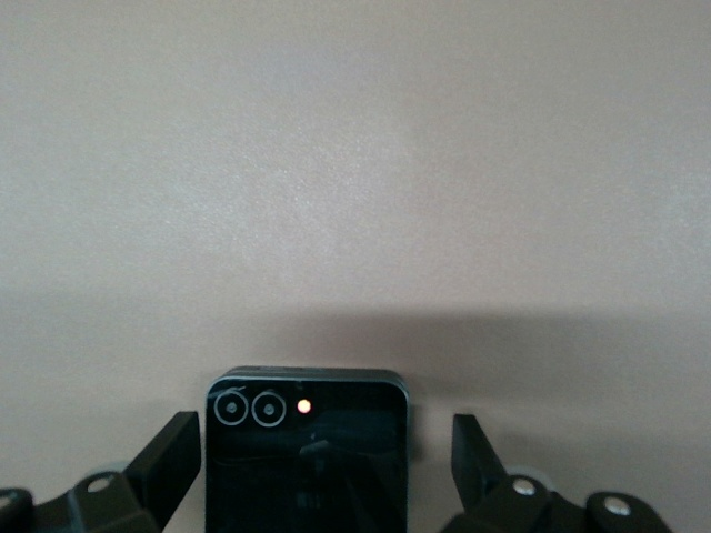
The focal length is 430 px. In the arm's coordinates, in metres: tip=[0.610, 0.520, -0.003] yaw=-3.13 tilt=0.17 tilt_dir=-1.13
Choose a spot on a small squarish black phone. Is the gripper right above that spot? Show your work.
Small squarish black phone: pixel (306, 461)
Where the gripper would land: (329, 424)
Gap right in the image ~ -0.006 m
Gap up in the image ~ -0.007 m
Image right, in the arm's axes = (cos(yaw), sin(yaw)) = (cos(-3.13), sin(-3.13)) = (-1.000, -0.012)
Image up, in the arm's axes = (-sin(yaw), cos(yaw)) = (0.012, -1.000)
Move = gap right * image right + gap up * image up = -0.006 * (-1.000, -0.012) + (-0.007) * (0.012, -1.000) = (0.006, 0.007) m
Goal = tip + move = (0.610, 0.520) + (0.006, 0.007) = (0.616, 0.527) m
Distance to move = sqrt(0.006**2 + 0.007**2) = 0.009 m
Lined up (within 0.02 m)? 0.009 < 0.02, so yes
